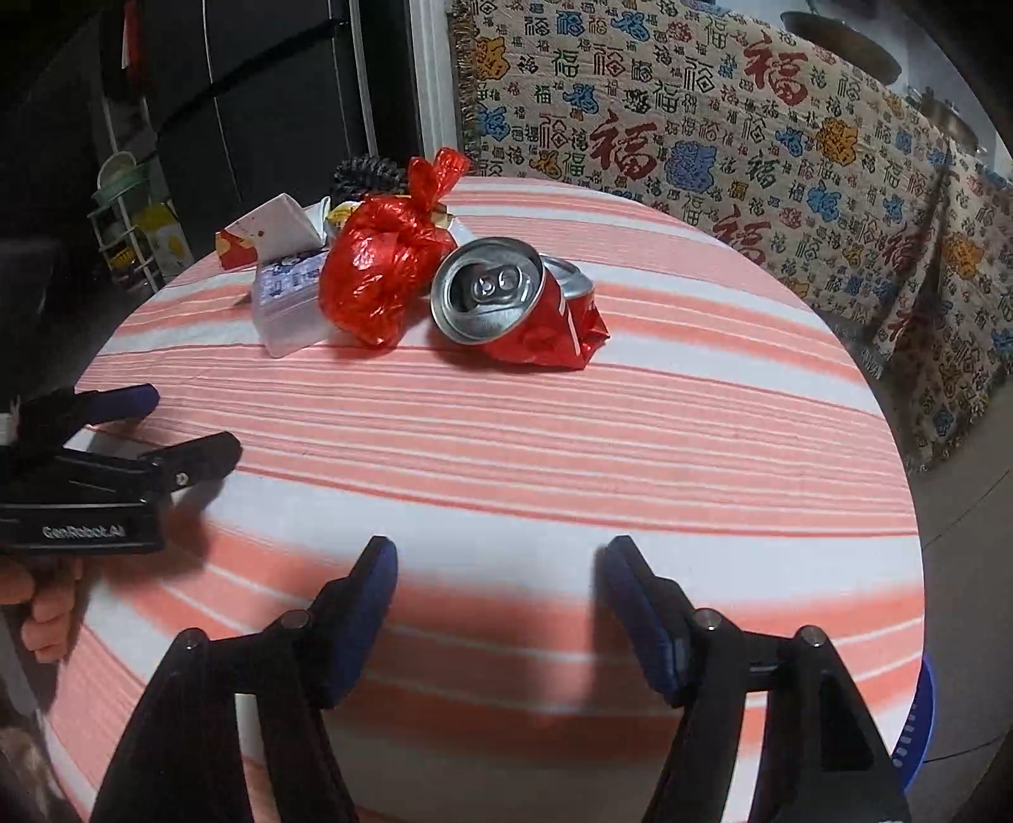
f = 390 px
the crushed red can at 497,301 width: 6.0 centimetres
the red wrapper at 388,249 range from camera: 15.1 centimetres
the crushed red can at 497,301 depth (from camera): 15.5 centimetres
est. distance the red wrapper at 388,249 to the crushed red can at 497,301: 5.4 centimetres
